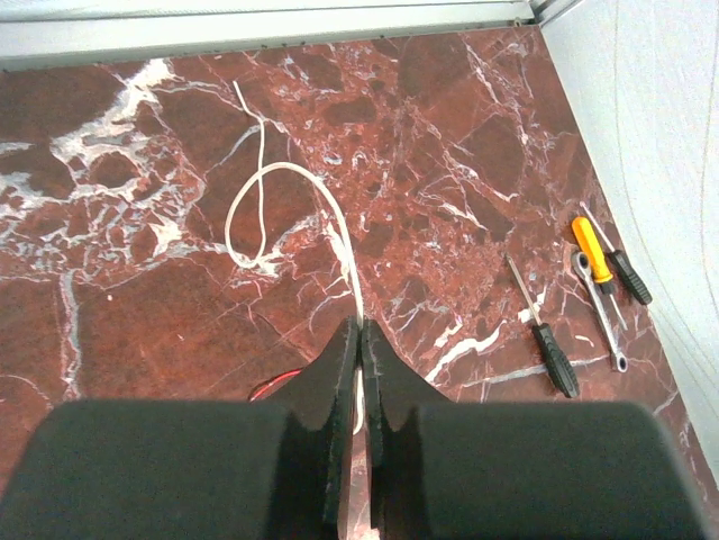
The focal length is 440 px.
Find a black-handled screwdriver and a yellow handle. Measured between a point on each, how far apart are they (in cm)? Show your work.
Black-handled screwdriver: at (630, 278), depth ≈ 48.9 cm
Yellow handle: at (582, 230), depth ≈ 46.0 cm
Offset in the image plane ≈ 8.6 cm
Depth offset = 48.9 - 46.0 = 2.9 cm
Total distance = √(offset in the image plane² + depth offset²) = √(8.6² + 2.9²) = 9.1 cm
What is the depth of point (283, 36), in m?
0.329
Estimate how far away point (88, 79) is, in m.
0.253
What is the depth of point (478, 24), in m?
0.456
